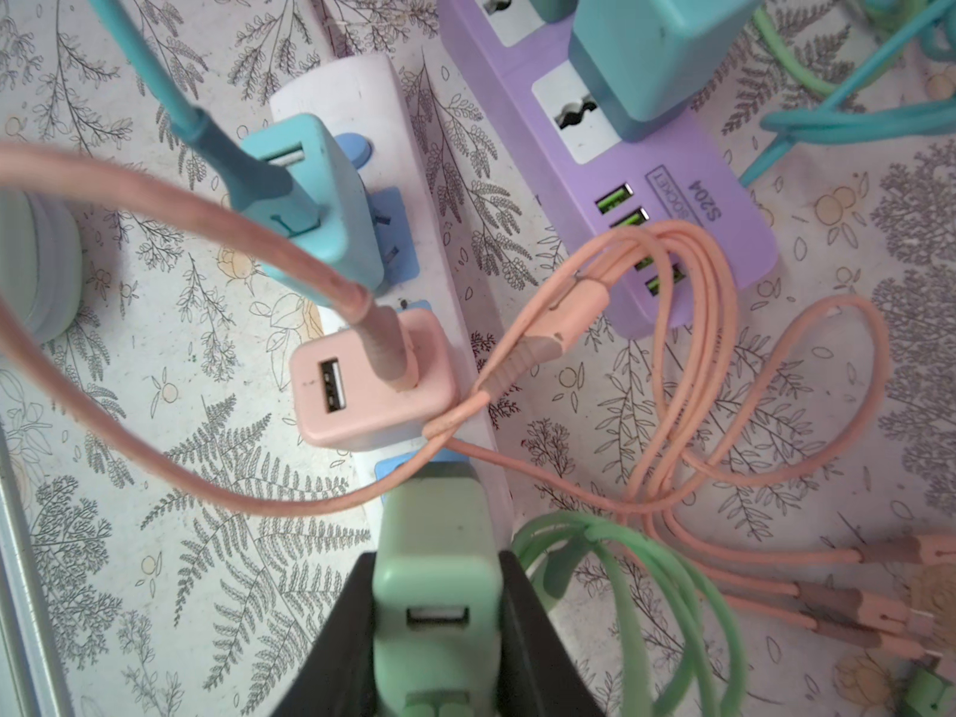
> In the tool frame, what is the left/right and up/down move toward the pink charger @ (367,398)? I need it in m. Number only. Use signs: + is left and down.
(+0.016, -0.034)
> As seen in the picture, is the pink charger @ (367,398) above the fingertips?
yes
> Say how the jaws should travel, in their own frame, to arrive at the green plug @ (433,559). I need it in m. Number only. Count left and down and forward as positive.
(+0.000, -0.019, -0.009)
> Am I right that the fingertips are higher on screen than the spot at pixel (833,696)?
yes
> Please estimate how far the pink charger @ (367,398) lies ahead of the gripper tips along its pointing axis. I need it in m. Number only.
0.021
